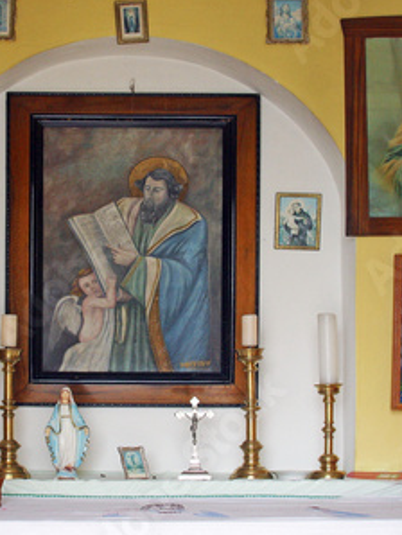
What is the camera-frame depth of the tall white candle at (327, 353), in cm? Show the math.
Opposite edges: (327, 312), (328, 384)
Actual size across the view ~ 32.7 cm
Size in the image = sqrt((328 - 327)**2 + (384 - 312)**2) = 72 px
Focal length ~ 1140 px
Distance = focal length * actual size / size in the image = 1140 * 32.7 / 72 = 517.8 cm
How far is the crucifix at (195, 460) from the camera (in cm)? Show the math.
Opposite edges: (194, 396), (194, 480)
Actual size across the view ~ 37.9 cm
Size in the image = 480 - 396 = 84 px
Distance = focal length * actual size / size in the image = 1140 * 37.9 / 84 = 514.4 cm
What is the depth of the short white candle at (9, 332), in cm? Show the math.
Opposite edges: (9, 313), (9, 347)
Actual size across the view ~ 15.5 cm
Size in the image = 347 - 313 = 34 px
Distance = focal length * actual size / size in the image = 1140 * 15.5 / 34 = 519.7 cm
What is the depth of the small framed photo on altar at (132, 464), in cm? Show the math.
Opposite edges: (117, 447), (150, 477)
Actual size across the view ~ 19.9 cm
Size in the image = sqrt((150 - 117)**2 + (477 - 447)**2) = 45 px
Distance = focal length * actual size / size in the image = 1140 * 19.9 / 45 = 504.1 cm
